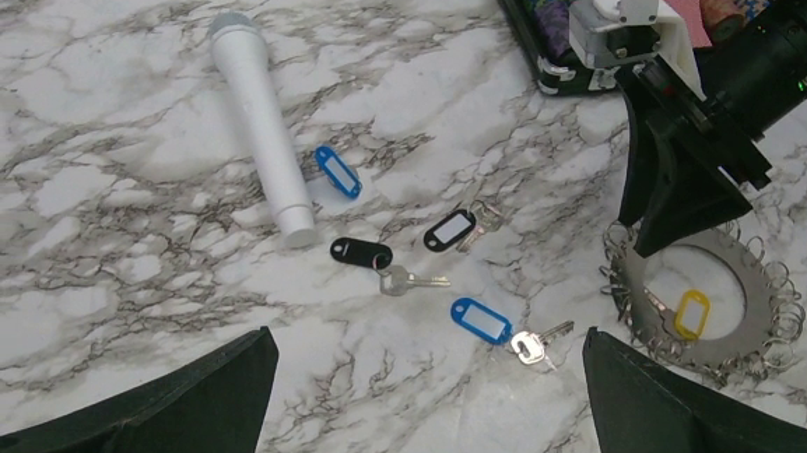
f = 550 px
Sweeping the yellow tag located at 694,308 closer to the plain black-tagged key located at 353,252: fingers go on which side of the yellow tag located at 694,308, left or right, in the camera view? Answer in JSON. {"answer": "right"}
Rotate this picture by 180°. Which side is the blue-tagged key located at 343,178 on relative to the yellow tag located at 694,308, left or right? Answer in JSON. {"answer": "right"}
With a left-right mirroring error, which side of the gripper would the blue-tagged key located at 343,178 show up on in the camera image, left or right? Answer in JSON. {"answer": "right"}
